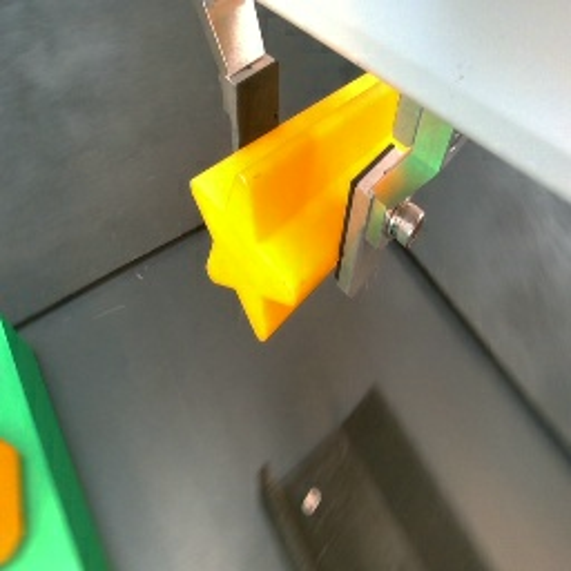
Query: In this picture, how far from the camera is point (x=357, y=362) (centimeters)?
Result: 31.5 centimeters
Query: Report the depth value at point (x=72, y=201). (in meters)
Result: 0.316 meters
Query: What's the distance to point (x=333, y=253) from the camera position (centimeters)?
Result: 12.7 centimeters
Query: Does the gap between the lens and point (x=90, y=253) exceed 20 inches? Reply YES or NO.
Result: NO
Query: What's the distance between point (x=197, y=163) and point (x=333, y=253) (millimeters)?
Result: 267 millimeters
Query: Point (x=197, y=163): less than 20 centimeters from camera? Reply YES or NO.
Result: NO
